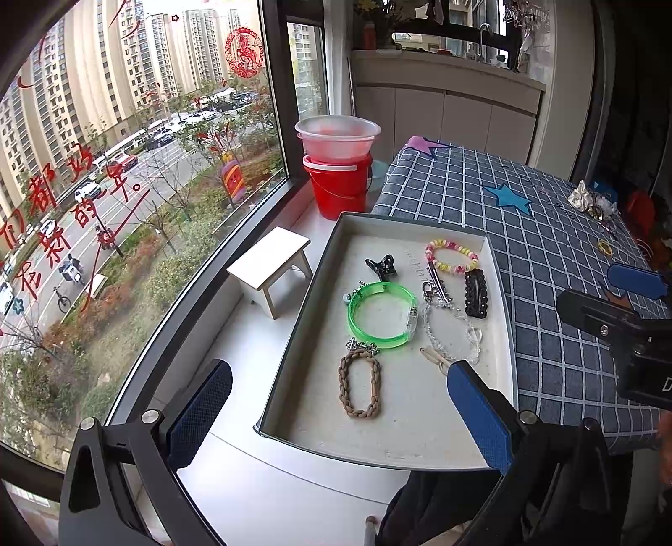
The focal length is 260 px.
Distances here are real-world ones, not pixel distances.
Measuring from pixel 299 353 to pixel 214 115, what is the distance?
925mm

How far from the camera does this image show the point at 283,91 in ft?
3.104

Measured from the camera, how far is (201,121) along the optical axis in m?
0.665

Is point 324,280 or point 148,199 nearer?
point 324,280

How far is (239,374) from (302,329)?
70.7 centimetres

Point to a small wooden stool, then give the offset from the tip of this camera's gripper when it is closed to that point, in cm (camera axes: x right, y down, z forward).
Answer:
(271,263), offset (-23.8, -11.9, 75.3)

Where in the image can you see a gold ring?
[605,247]

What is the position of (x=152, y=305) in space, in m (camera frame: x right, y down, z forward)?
(-0.615, 0.061, 0.693)

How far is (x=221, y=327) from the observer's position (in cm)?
93.8

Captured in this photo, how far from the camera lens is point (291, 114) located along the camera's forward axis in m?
1.045

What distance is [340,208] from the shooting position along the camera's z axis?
4.111 feet

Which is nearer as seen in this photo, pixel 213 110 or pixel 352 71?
pixel 213 110

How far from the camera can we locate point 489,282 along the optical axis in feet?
0.936

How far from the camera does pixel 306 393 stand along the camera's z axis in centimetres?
22.5

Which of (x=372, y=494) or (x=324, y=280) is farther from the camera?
(x=372, y=494)

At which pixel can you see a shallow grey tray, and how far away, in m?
(481,385), 0.083 m

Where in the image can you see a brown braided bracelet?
(360, 389)

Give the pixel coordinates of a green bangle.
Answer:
[380,315]

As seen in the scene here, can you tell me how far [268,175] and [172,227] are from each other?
1.973 ft

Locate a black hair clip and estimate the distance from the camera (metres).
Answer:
[476,293], 0.276 metres

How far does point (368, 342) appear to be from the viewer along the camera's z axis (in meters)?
0.244

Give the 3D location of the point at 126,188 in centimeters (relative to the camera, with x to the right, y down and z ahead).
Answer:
(-58.6, -27.1, 49.4)

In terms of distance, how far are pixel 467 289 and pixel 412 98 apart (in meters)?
1.443
